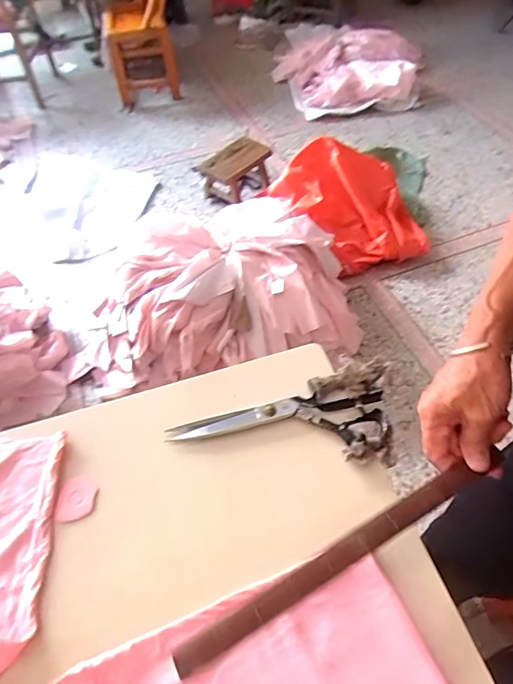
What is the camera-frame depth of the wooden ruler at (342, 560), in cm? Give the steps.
Opposite edges: (175, 668), (468, 466)
Real span parallel to the image plane ~ 28.7 cm
Apparent span = sqrt((468 - 175)**2 + (668 - 466)**2) = 356 px
Focal length ~ 470 px
Distance from the camera = focal length * real span / apparent span = 470 * 28.7 / 356 = 37.9 cm
